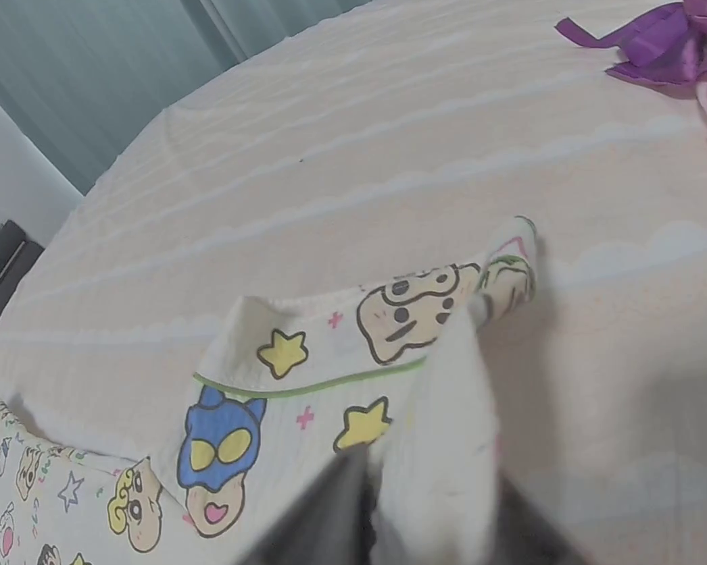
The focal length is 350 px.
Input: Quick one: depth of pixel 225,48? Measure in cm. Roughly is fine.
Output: 116 cm
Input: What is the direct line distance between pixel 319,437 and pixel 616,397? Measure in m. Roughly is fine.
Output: 0.09 m
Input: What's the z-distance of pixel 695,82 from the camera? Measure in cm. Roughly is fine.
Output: 12 cm
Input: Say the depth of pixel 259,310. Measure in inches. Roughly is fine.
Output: 5 in
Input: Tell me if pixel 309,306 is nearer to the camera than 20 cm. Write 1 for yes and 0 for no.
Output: 1
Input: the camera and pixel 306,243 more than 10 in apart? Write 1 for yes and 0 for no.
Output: 0
